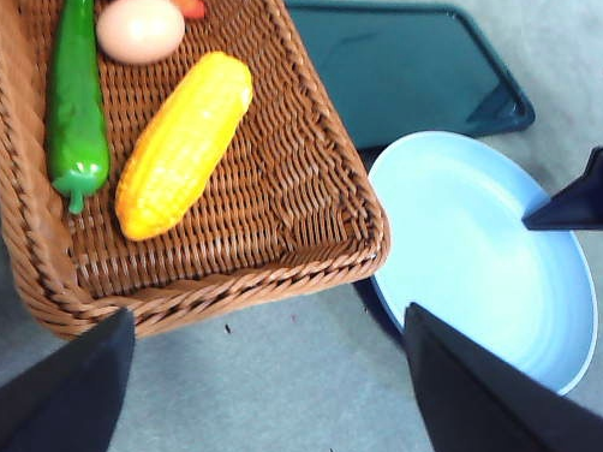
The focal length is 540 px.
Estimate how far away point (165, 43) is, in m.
0.359
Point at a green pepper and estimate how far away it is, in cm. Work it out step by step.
Pixel: (76, 94)
Edge pixels: (49, 79), (99, 77)
Apparent span = sqrt((99 - 49)^2 + (79 - 77)^2) = 50 px
Physical span ≈ 2.8 cm
Distance = focal length * physical span / apparent span = 540 * 2.8 / 50 = 30.2 cm
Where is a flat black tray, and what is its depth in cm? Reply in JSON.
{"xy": [394, 58], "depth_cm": 51.7}
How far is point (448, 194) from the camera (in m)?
0.448
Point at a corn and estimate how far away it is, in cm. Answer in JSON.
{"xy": [184, 144], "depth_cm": 30.1}
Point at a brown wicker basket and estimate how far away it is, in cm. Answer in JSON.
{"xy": [322, 226], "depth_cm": 33.8}
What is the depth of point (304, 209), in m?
0.349
